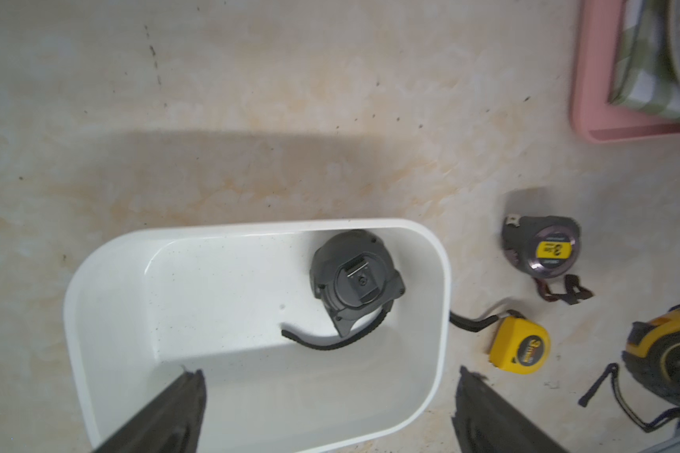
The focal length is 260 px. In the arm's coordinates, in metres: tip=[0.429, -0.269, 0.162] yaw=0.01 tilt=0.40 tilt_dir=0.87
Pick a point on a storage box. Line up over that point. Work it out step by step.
Storage box: pixel (107, 307)
Where the gripper would land: (276, 265)
Error right in the picture ≈ -0.109 m
Error up in the picture ≈ -0.005 m
Picture right, in the arm's axes = (cos(yaw), sin(yaw)) = (cos(0.01), sin(0.01)) = (1.000, 0.010)
Picture up, in the arm's axes = (-sin(yaw), cos(yaw)) = (-0.010, 1.000)
Move = error right · picture right + error up · picture up = -0.109 · (1.000, 0.010) + (-0.005) · (-0.010, 1.000) = (-0.109, -0.006) m
New position = tip + move = (0.429, -0.269) + (-0.109, -0.006) = (0.320, -0.275) m
Distance to move = √((-0.109)² + (-0.006)²) = 0.109 m
Lined up before the move (within 0.02 m)? 0.109 ≥ 0.02, so no
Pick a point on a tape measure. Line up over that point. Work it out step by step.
Tape measure: pixel (356, 282)
Where the gripper would land: (276, 265)
Error right in the picture ≈ 0.057 m
Error up in the picture ≈ -0.006 m
Picture right, in the arm's axes = (cos(yaw), sin(yaw)) = (cos(0.01), sin(0.01)) = (1.000, 0.010)
Picture up, in the arm's axes = (-sin(yaw), cos(yaw)) = (-0.010, 1.000)
Move = error right · picture right + error up · picture up = 0.057 · (1.000, 0.010) + (-0.006) · (-0.010, 1.000) = (0.057, -0.005) m
New position = tip + move = (0.429, -0.269) + (0.057, -0.005) = (0.486, -0.274) m
Distance to move = √(0.057² + (-0.005)²) = 0.057 m
Lined up before the move (within 0.02 m)? 0.057 ≥ 0.02, so no
